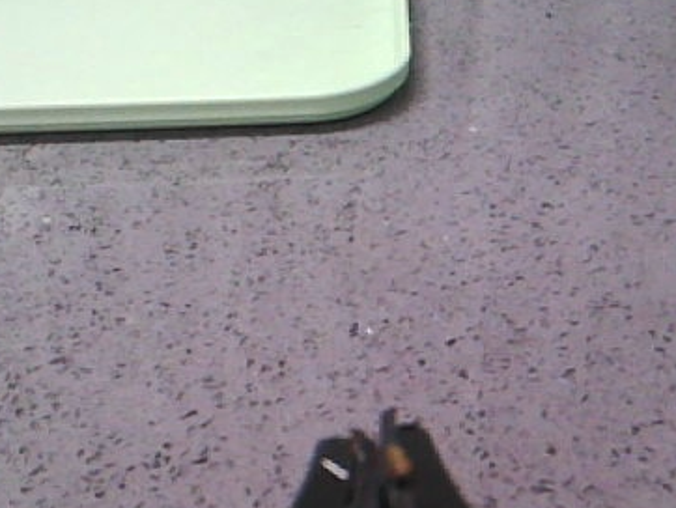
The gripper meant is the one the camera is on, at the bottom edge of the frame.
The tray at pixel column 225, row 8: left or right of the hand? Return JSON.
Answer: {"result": "left"}
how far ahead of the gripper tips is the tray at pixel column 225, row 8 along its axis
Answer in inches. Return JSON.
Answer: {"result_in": 12.5}
